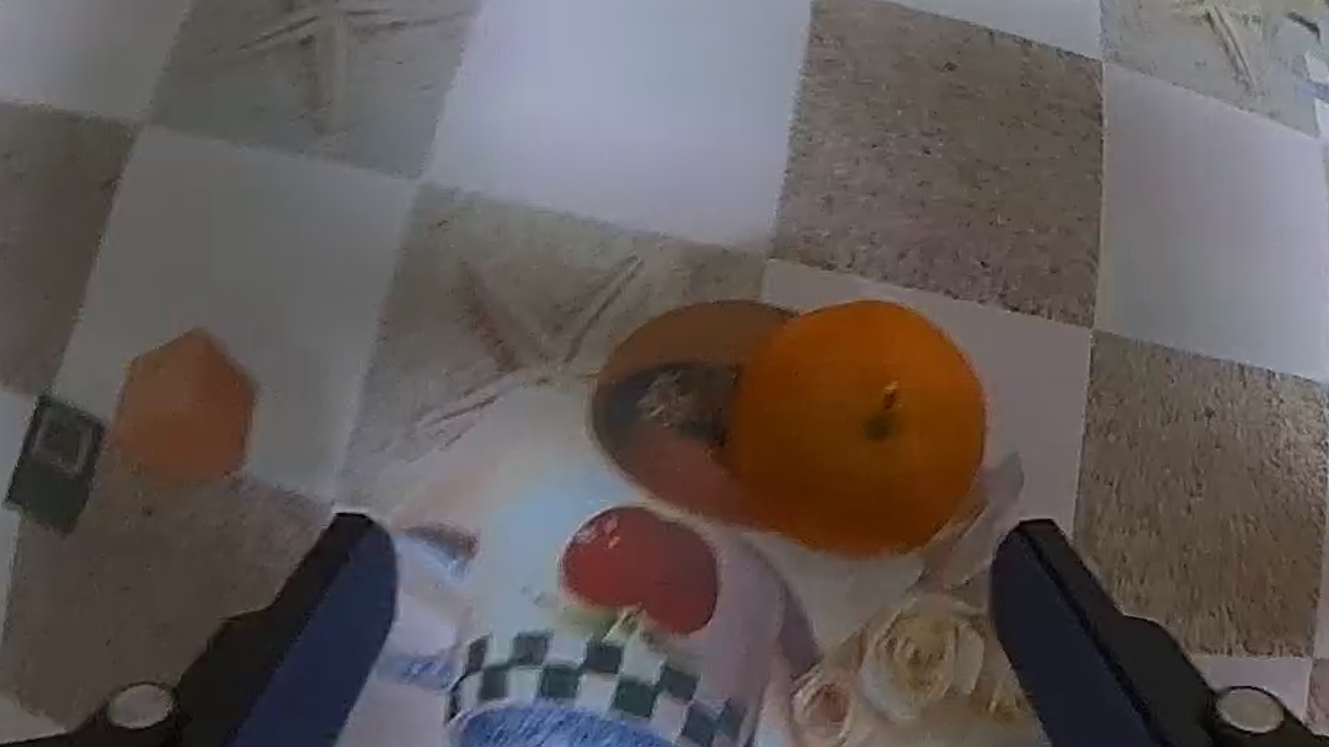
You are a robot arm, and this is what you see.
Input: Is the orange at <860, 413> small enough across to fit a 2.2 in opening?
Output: yes
